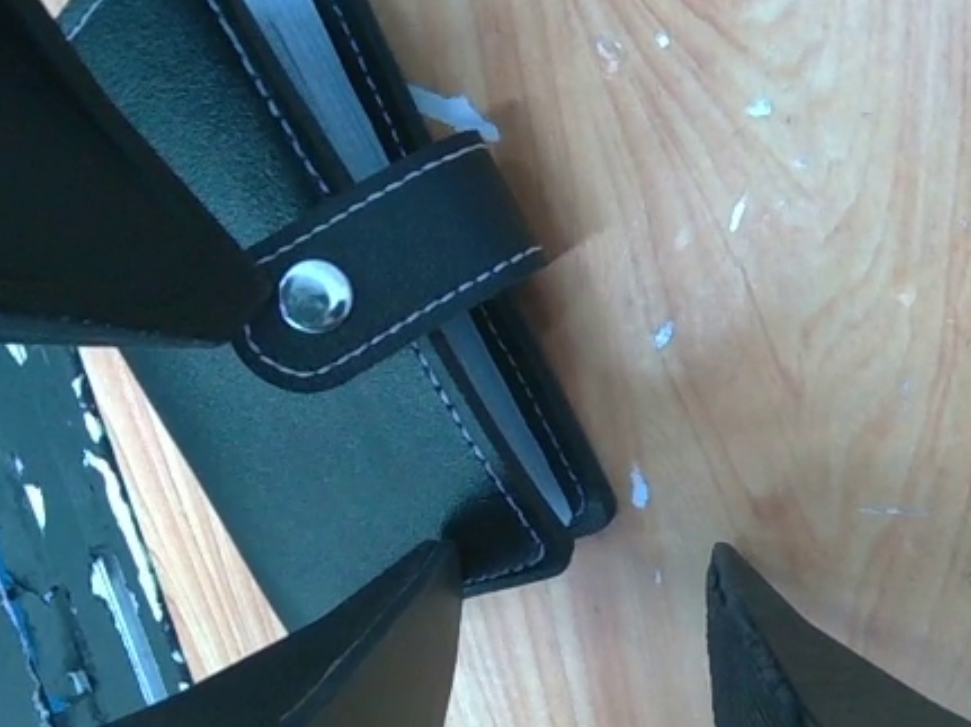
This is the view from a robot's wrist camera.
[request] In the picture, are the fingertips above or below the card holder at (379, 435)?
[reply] below
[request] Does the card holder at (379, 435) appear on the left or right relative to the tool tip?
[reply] left
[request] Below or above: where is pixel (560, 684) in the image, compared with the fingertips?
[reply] below
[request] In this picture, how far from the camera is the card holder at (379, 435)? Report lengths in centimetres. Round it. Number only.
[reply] 15
